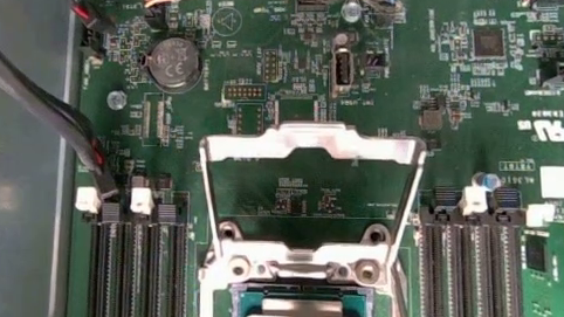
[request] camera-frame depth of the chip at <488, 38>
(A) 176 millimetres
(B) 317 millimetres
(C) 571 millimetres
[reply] A
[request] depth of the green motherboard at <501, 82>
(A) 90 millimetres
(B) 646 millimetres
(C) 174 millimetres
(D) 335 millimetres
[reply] C
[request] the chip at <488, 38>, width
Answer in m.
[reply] 0.011 metres
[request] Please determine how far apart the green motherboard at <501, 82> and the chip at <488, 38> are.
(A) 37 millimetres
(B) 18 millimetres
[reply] B
